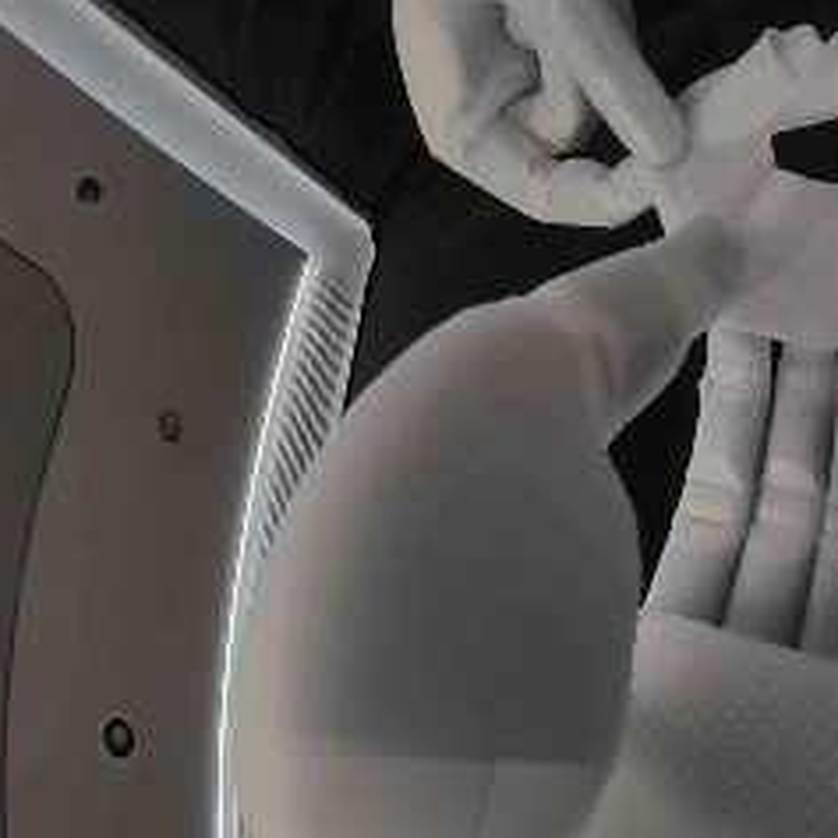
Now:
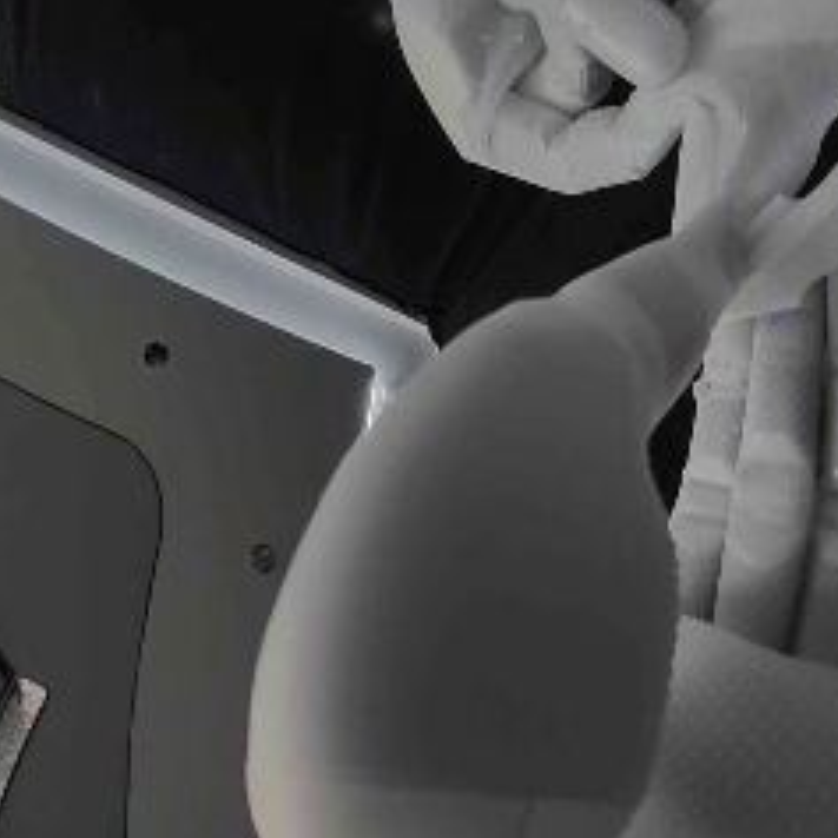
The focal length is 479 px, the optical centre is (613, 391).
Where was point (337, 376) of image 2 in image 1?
[270, 254]
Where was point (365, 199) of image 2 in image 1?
[328, 79]
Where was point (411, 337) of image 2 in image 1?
[350, 232]
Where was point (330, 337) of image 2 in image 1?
[267, 211]
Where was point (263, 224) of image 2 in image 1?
[219, 77]
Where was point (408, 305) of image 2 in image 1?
[352, 198]
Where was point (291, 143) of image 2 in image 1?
[263, 2]
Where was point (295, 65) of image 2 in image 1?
out of view
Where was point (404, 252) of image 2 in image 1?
[357, 142]
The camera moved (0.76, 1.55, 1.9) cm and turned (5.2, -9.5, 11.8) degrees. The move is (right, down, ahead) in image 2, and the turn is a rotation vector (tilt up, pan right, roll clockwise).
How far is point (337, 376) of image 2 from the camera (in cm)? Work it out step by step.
Match in image 1: (270, 254)
Lens distortion: too large to triangulate
Depth by eye ≈ 129.1 cm
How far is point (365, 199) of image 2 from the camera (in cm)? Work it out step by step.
Match in image 1: (328, 79)
Lens distortion: too large to triangulate
Depth by eye ≈ 130.8 cm
